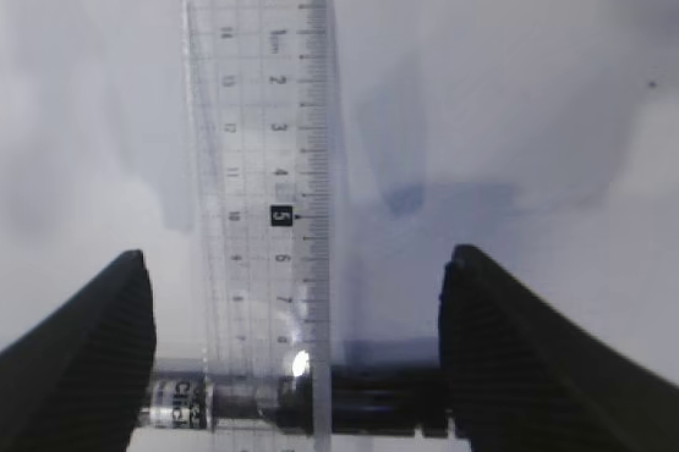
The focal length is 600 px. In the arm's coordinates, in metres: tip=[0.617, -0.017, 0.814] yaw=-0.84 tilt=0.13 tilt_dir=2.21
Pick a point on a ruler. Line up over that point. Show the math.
Ruler: pixel (263, 175)
Going straight down, the gripper lands at: (299, 226)
Error right in the image ≈ -0.008 m
Error up in the image ≈ 0.011 m
Image right, in the arm's axes = (cos(yaw), sin(yaw)) = (cos(-0.84), sin(-0.84)) = (0.667, -0.745)
Image up, in the arm's axes = (-sin(yaw), cos(yaw)) = (0.745, 0.667)
Move = error right × image right + error up × image up = -0.008 × (0.667, -0.745) + 0.011 × (0.745, 0.667) = (0.003, 0.013) m
Target = tip + move = (0.617, -0.017) + (0.003, 0.013) = (0.620, -0.004) m
Distance to move = √(0.003² + 0.013²) = 0.013 m
Already lined up (within 0.02 m)? 0.013 < 0.02, so yes
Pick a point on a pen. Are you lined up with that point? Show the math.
Pen: pixel (297, 407)
Going straight down, the gripper lands at: (299, 226)
Error right in the image ≈ 0.001 m
Error up in the image ≈ -0.047 m
Image right, in the arm's axes = (cos(yaw), sin(yaw)) = (cos(-0.84), sin(-0.84)) = (0.667, -0.745)
Image up, in the arm's axes = (-sin(yaw), cos(yaw)) = (0.745, 0.667)
Move = error right × image right + error up × image up = 0.001 × (0.667, -0.745) + (-0.047) × (0.745, 0.667) = (-0.034, -0.032) m
Target = tip + move = (0.617, -0.017) + (-0.034, -0.032) = (0.583, -0.049) m
Distance to move = √((-0.034)² + (-0.032)²) = 0.047 m
Lined up (within 0.02 m)? 0.047 ≥ 0.02, so no
